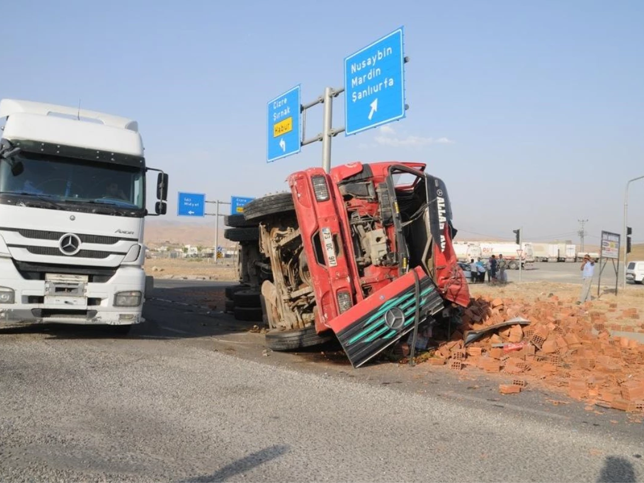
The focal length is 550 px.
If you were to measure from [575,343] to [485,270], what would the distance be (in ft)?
83.1

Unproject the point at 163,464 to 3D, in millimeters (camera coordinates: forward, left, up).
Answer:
(3676, 1066, -1502)

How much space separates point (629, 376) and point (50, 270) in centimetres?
783

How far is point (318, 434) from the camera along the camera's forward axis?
14.5ft

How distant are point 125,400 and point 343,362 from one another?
3.22 m

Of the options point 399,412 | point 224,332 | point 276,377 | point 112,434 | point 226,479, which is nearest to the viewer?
point 226,479

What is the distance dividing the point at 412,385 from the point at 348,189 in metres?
2.80

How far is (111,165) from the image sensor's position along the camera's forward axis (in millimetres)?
8572

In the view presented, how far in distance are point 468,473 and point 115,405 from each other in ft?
10.4

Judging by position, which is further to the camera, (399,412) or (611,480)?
(399,412)

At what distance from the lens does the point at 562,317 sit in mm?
9700

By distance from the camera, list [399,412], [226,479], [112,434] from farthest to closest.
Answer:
[399,412], [112,434], [226,479]

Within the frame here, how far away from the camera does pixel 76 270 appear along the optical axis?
797 cm

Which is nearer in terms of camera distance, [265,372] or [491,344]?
[265,372]

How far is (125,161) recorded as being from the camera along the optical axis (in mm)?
8650

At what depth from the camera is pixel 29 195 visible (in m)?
7.84

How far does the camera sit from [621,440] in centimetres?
447

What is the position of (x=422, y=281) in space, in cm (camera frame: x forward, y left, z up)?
(720, -133, -53)

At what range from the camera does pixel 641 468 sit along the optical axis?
3848 mm

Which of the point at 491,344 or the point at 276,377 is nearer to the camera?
the point at 276,377

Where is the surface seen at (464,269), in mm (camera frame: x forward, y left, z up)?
(32057, -8378, -1622)

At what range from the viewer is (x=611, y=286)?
31848 millimetres

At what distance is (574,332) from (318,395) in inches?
201
